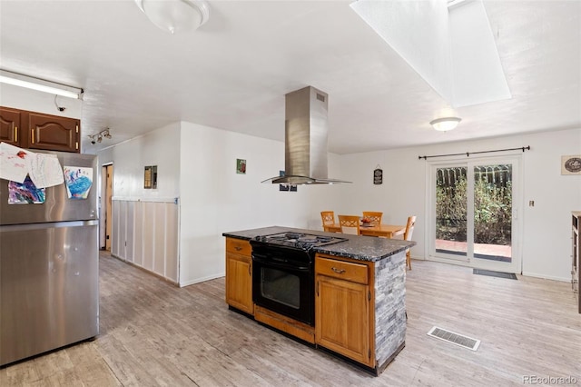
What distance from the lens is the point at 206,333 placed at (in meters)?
2.66

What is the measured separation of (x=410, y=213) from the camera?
234 inches

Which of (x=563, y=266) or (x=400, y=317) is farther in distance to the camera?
(x=563, y=266)

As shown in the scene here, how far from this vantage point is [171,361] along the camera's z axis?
224 centimetres

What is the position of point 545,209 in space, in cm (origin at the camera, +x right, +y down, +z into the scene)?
(419, 26, 452)

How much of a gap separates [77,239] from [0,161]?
82 centimetres

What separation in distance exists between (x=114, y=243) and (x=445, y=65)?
256 inches

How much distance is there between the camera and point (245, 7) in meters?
1.59

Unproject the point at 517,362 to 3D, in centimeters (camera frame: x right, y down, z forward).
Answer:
(185, 137, 224)

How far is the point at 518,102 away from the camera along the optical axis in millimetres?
3141

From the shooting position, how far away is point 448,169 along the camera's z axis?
5.53 m

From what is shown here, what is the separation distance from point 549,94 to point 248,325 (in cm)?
399

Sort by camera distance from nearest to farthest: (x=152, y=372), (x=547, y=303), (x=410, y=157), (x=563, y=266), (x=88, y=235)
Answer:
(x=152, y=372), (x=88, y=235), (x=547, y=303), (x=563, y=266), (x=410, y=157)

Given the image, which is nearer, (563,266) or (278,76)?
(278,76)

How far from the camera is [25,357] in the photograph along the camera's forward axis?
2.24 m

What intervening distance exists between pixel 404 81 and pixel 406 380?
2.49 metres

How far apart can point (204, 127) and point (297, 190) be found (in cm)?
238

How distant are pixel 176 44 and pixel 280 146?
356 cm

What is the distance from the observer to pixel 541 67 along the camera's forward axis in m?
2.36

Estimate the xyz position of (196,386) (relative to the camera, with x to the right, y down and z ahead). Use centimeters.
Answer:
(-66, 136, 194)

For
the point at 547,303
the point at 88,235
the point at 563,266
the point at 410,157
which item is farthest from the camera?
the point at 410,157

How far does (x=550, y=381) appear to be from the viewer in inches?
79.4

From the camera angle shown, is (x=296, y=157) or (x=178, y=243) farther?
(x=178, y=243)
